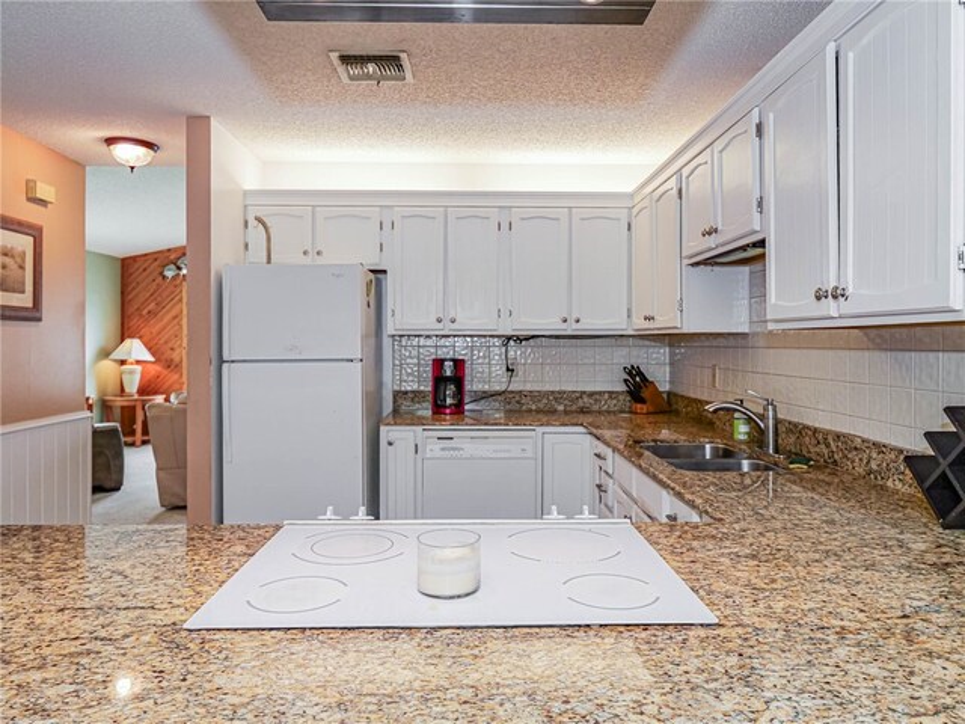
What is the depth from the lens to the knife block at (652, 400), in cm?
398.2
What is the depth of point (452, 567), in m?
0.998
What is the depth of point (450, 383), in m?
3.924
